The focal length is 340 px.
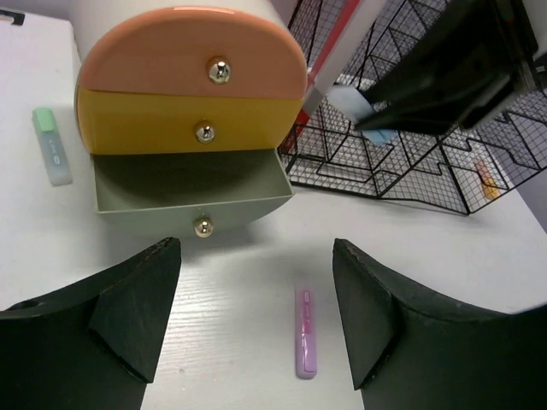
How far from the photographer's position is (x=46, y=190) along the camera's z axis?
0.398 m

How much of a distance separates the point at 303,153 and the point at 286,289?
0.819 feet

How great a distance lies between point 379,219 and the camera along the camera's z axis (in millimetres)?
561

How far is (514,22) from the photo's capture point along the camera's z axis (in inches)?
7.80

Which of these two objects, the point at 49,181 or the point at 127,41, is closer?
the point at 127,41

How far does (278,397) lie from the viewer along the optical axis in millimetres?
365

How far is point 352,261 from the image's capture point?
0.370ft

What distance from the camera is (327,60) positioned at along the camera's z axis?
43.6 centimetres

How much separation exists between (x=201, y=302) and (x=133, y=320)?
0.303 metres

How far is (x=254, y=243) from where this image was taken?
17.96 inches

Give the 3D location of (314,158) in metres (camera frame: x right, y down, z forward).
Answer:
(0.081, -0.086, 0.578)

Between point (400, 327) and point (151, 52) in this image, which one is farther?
point (151, 52)

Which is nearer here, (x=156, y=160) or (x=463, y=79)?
(x=463, y=79)

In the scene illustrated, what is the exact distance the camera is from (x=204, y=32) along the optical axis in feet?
0.875

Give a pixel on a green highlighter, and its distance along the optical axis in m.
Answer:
(51, 147), 0.422 m

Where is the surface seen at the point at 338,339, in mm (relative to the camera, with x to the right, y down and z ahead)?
(91, 166, 424)

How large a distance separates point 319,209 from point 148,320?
0.436 m

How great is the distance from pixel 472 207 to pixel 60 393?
75.0 centimetres
